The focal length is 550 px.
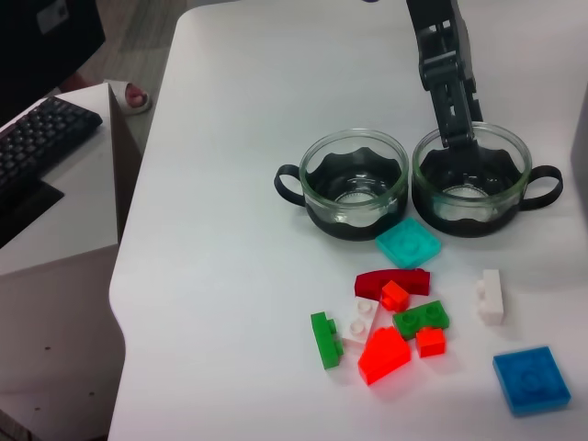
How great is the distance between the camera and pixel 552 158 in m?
0.419

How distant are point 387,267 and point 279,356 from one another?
0.095m

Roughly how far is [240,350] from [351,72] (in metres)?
0.294

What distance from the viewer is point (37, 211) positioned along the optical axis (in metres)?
0.751

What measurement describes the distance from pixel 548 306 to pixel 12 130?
31.04 inches

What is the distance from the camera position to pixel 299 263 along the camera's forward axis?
39.3cm

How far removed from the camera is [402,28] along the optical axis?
21.89 inches

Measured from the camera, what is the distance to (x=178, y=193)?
456 millimetres

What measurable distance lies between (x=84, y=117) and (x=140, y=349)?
0.575 metres

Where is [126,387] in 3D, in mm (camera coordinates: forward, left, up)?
(352, 109, -103)

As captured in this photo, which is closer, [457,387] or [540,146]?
[457,387]

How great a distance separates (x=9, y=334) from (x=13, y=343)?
0.021 metres

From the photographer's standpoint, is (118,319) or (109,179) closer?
(118,319)

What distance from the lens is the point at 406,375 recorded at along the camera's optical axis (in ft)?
1.081

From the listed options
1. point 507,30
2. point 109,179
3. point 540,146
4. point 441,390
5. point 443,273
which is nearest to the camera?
point 441,390

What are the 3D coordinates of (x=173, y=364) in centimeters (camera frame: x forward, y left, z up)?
(35.8, 8.1, -9.0)

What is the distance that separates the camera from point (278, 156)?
46.6 cm

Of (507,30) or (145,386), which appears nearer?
(145,386)

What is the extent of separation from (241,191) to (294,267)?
0.091m

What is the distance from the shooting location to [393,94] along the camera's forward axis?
0.495m

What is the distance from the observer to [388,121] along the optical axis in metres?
0.473

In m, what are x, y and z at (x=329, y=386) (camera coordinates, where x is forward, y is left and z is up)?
(0.332, -0.018, -0.097)

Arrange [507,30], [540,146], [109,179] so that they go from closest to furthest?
[540,146], [507,30], [109,179]
